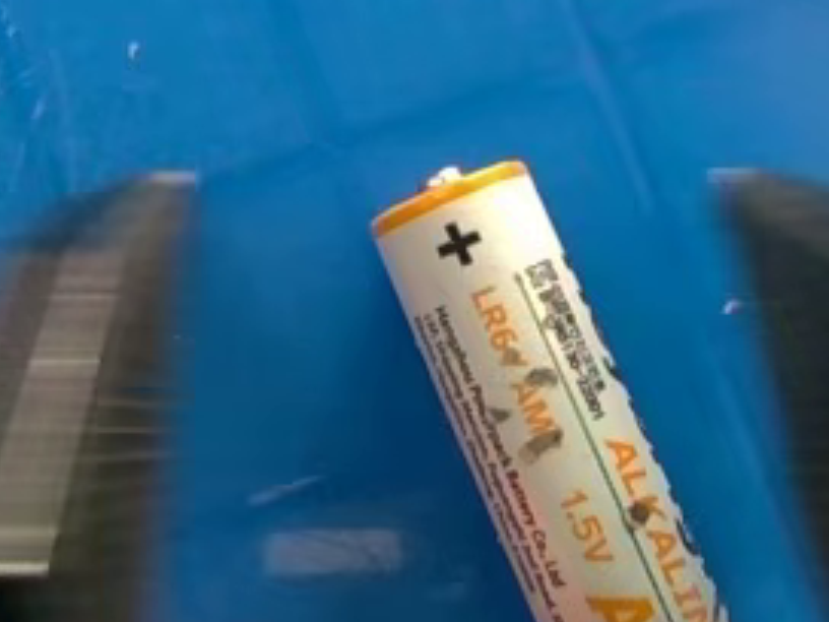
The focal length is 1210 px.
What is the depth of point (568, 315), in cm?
10.3
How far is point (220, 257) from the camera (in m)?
0.118
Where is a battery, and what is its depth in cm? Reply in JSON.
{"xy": [601, 547], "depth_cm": 10.0}
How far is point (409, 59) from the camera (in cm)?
12.3
